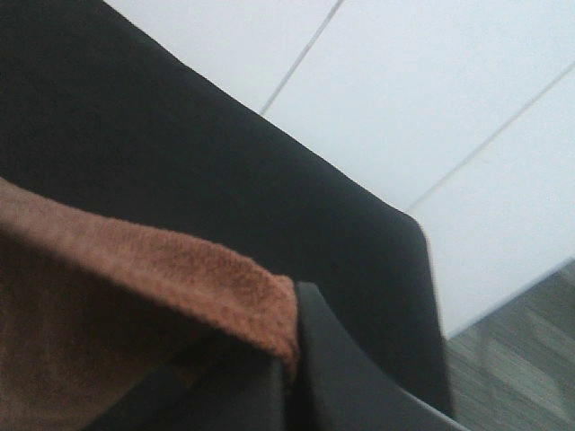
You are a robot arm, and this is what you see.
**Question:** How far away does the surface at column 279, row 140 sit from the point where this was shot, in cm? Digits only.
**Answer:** 63.4

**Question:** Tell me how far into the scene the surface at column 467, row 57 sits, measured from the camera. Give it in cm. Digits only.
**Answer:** 56.1

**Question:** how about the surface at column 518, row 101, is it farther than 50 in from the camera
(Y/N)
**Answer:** N

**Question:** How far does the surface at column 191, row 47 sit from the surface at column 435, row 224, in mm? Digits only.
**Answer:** 460

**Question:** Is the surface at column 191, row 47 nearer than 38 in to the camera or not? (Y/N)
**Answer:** Y

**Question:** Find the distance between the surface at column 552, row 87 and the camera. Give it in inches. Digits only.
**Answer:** 22.0

